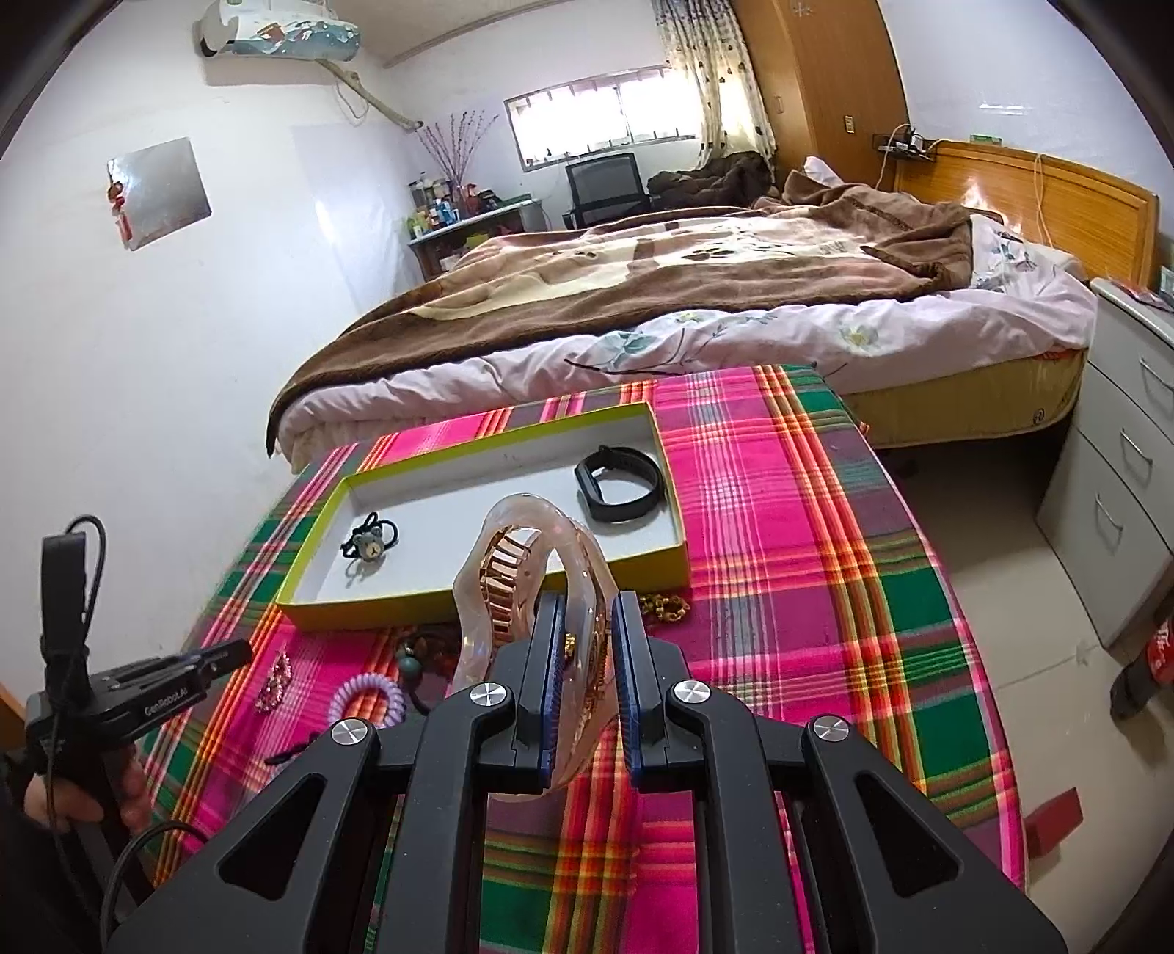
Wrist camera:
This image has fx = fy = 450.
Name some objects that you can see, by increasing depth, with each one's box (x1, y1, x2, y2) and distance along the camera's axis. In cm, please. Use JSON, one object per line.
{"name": "purple coiled hair tie", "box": [327, 673, 406, 728], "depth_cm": 21.3}
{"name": "pink beaded hair clip", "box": [255, 649, 292, 715], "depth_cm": 23.8}
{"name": "black hair tie", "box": [340, 511, 399, 562], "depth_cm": 30.6}
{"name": "black hair tie", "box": [575, 445, 666, 524], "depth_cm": 31.3}
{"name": "shallow green white box", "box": [277, 403, 689, 631], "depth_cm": 35.8}
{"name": "brown blanket", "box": [267, 172, 972, 454], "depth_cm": 96.1}
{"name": "brown blanket", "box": [648, 152, 773, 209], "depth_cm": 189.2}
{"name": "black office chair", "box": [566, 153, 652, 228], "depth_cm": 224.9}

